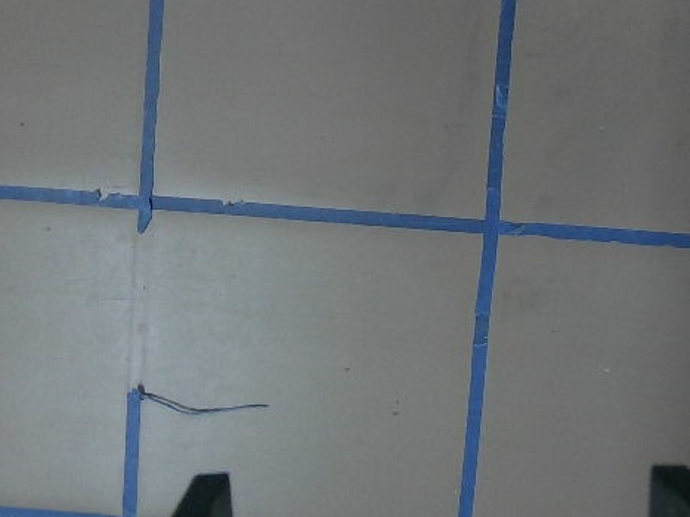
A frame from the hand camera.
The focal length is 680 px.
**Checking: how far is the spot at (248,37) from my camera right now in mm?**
Looks like 477 millimetres.

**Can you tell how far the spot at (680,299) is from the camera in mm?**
The depth is 469 millimetres.

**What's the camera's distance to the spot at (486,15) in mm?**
It's roughly 459 millimetres from the lens.

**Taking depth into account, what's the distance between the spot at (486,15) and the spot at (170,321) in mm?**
approx 312 millimetres

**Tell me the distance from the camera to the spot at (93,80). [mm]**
Around 491 millimetres.

